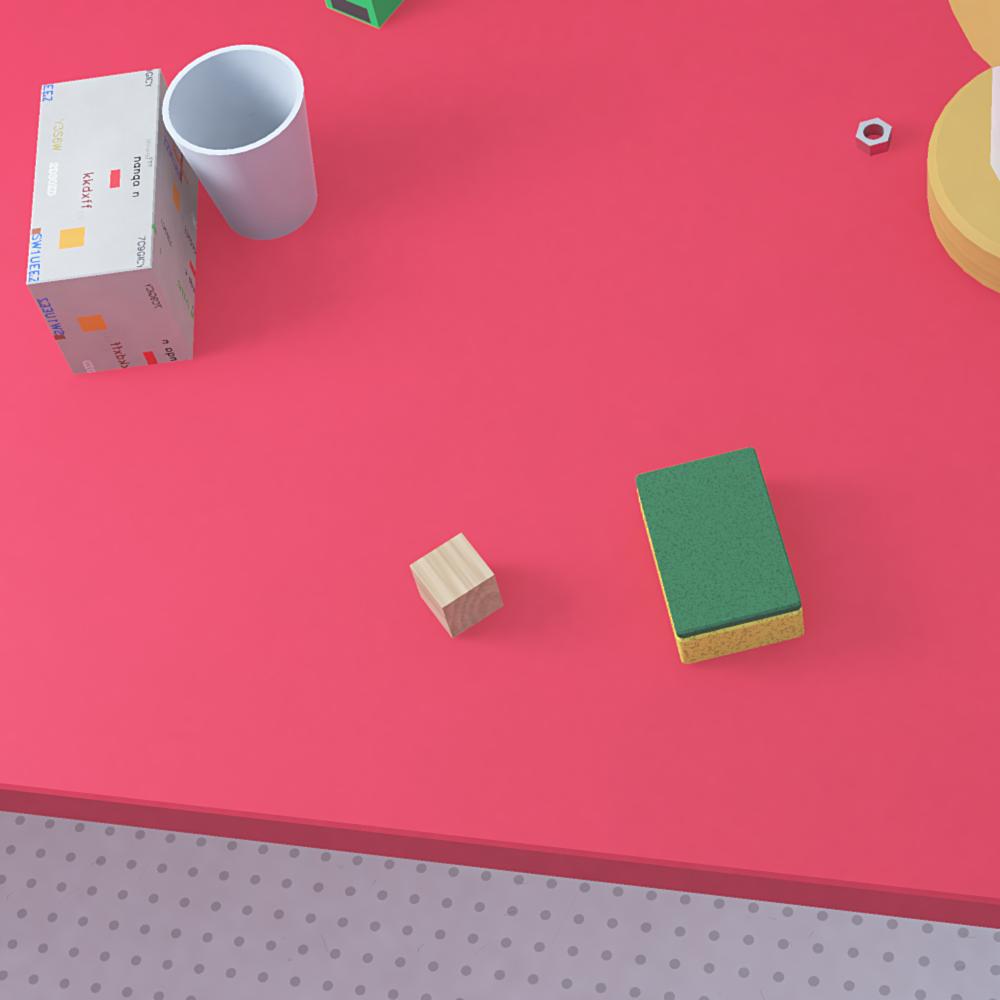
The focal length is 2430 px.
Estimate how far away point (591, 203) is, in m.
1.235
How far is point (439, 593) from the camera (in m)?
1.091
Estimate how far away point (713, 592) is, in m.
1.067
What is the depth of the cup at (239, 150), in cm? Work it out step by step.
True span ~ 9.8 cm
Edges: (226, 47), (251, 238)
Apparent span = sqrt((251 - 226)**2 + (238 - 47)**2) = 193 px
Distance = focal length * true span / apparent span = 2430 * 9.8 / 193 = 123.4 cm
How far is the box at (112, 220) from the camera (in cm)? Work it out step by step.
True span ~ 14.9 cm
Edges: (108, 369), (117, 75)
Apparent span = sqrt((117 - 108)**2 + (369 - 75)**2) = 294 px
Distance = focal length * true span / apparent span = 2430 * 14.9 / 294 = 123.2 cm
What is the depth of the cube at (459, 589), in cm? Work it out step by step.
True span ~ 3.8 cm
Edges: (434, 550), (479, 620)
Apparent span = sqrt((479 - 434)**2 + (620 - 550)**2) = 83 px
Distance = focal length * true span / apparent span = 2430 * 3.8 / 83 = 111.3 cm
